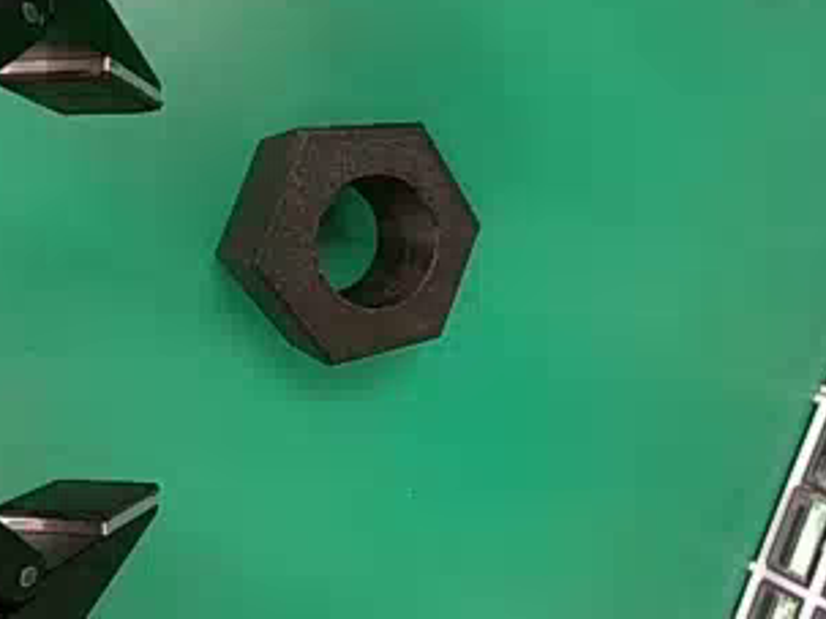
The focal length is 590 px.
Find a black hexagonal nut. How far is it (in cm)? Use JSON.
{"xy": [374, 317], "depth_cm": 22.2}
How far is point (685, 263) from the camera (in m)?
0.405
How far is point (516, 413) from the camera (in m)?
0.338
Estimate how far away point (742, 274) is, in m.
0.444
